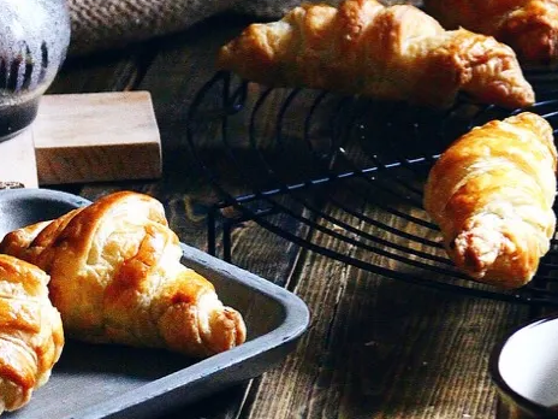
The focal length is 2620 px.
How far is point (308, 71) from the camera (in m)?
0.961
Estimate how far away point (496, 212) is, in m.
0.814
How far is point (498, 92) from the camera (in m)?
0.928
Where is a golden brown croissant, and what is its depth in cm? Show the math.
Pixel: (378, 55)
Edges: (224, 46), (522, 75)
Apparent size = √((522 − 224)² + (75 − 46)²) = 299 px
True size ≈ 10.9 cm
Depth = focal length × true size ÷ apparent size = 2620 × 10.9 ÷ 299 = 95.5 cm
